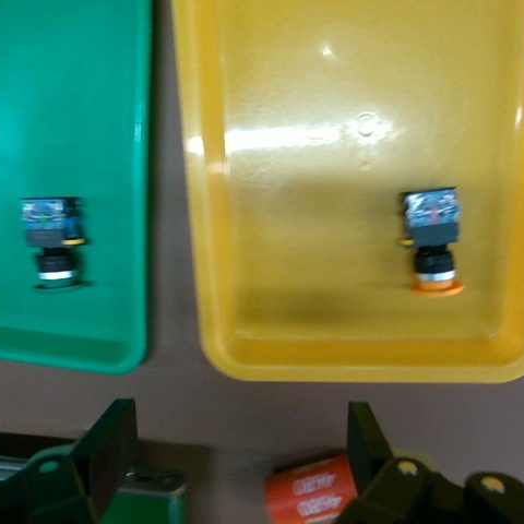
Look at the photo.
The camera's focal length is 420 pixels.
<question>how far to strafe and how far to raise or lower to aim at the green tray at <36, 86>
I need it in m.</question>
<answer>0.177 meters to the left and 0.180 meters up</answer>
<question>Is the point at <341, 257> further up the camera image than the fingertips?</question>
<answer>yes</answer>
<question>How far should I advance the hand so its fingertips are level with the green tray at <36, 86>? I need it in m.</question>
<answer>0.194 meters</answer>
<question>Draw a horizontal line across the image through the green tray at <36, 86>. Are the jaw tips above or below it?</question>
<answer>below</answer>
